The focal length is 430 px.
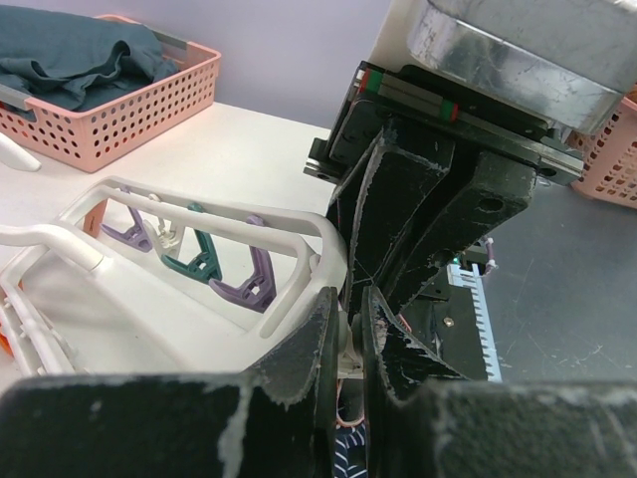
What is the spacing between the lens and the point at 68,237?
9.71 inches

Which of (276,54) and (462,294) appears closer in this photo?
(462,294)

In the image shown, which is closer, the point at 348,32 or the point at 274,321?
the point at 274,321

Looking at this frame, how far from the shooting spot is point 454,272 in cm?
52.3

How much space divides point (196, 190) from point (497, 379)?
0.41 m

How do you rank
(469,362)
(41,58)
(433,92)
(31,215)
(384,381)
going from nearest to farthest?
(384,381)
(433,92)
(469,362)
(31,215)
(41,58)

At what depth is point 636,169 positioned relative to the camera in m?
0.66

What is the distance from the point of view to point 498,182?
0.12 meters

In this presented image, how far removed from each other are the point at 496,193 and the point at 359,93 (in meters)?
0.05

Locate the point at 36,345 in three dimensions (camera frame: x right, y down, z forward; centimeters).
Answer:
(-16.9, 6.4, 27.3)

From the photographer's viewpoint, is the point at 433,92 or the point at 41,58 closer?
the point at 433,92

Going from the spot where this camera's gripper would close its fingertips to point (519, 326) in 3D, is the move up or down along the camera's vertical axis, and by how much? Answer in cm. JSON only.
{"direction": "down", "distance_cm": 8.1}

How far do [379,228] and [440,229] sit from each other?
2.1 cm

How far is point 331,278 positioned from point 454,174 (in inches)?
2.29

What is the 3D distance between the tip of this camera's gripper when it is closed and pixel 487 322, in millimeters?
373

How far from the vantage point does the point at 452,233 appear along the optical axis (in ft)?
0.47

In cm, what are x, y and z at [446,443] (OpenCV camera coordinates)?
(0.9, 1.5, 3.0)

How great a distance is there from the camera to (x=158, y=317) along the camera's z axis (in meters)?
0.19

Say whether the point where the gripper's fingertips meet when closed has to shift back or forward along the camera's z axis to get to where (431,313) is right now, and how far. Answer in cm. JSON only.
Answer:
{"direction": "forward", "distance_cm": 31.5}

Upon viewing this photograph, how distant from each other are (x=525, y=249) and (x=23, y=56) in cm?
69.1

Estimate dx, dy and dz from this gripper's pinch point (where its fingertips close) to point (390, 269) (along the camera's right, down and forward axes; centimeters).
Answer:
(1.6, -0.8, 1.3)

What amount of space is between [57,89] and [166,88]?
0.413 ft

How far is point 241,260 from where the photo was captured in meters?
0.46

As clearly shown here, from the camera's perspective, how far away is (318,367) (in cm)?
8.1

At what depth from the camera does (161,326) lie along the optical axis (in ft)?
0.62

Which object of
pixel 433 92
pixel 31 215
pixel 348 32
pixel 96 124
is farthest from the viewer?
pixel 348 32

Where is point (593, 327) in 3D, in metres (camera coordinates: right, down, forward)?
(0.332, 0.107, 0.489)
